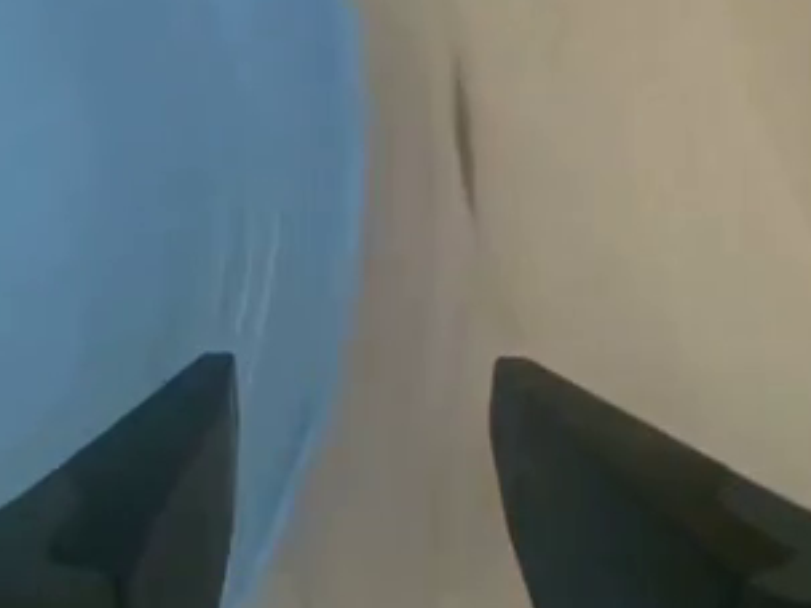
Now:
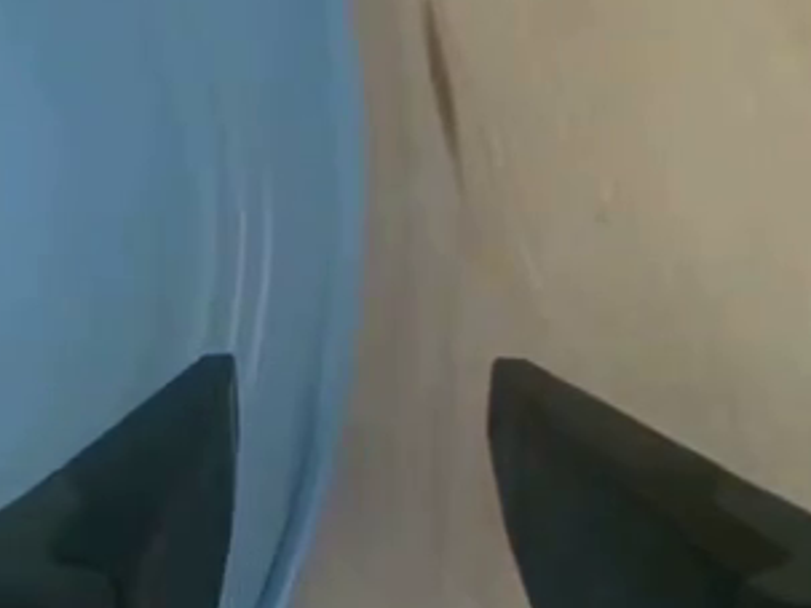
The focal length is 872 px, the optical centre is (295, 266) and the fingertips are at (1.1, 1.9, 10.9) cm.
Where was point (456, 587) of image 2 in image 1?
[448, 588]
